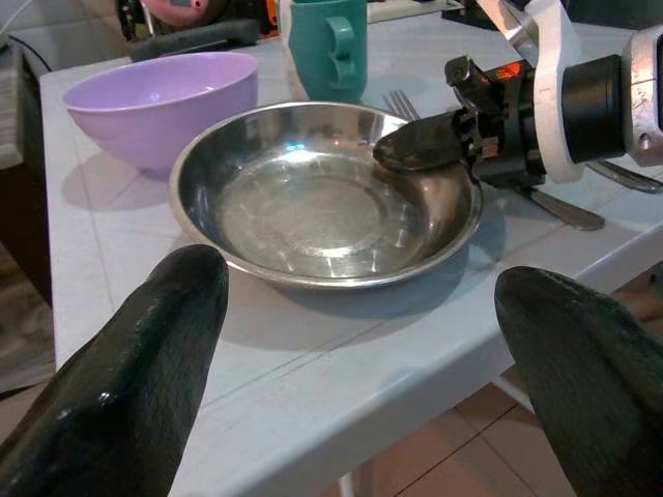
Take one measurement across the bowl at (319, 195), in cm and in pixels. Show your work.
Real size ≈ 15.6 cm
Edges: (171, 195), (481, 195)
Apparent size = 481 - 171 = 310 px
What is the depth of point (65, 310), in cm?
21.5
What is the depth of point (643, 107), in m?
0.17
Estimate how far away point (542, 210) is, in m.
0.25
